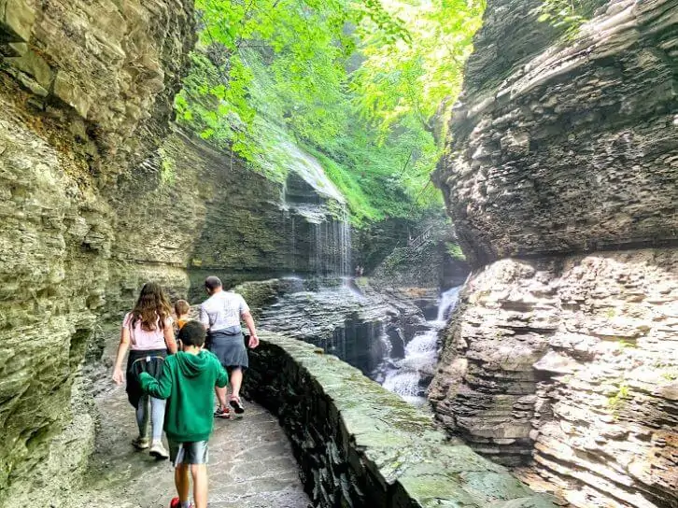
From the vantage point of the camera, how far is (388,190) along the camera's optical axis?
23.0 metres

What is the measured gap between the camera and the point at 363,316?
15.7 meters

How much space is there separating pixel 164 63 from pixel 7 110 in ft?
8.57

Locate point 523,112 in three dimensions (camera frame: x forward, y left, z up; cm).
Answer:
(1059, -519, 398)

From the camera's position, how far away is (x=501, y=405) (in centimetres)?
946

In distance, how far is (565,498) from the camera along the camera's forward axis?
764cm

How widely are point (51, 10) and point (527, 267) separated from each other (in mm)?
11738

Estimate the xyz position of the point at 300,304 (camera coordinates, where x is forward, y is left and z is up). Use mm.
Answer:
(14453, 1489, -1956)

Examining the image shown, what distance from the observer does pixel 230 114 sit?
43.5 feet

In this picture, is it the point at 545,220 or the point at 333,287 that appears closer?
the point at 545,220

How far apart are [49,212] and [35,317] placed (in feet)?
2.02

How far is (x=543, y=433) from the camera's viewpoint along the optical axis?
8.77 meters

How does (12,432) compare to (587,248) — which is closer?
(12,432)

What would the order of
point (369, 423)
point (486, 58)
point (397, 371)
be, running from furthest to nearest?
1. point (397, 371)
2. point (486, 58)
3. point (369, 423)

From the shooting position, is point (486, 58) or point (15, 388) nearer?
point (15, 388)

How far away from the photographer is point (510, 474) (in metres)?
2.25

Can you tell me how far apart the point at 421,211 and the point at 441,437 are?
22219 millimetres

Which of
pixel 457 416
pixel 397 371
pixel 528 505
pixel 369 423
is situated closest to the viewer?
pixel 528 505

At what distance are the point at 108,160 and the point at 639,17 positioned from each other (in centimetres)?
1080

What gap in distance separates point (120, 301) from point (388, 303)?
12629 millimetres

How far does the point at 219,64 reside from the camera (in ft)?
41.6

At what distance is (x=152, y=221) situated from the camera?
1015 cm

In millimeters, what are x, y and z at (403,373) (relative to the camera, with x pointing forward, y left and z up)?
(15125, -2610, -4826)
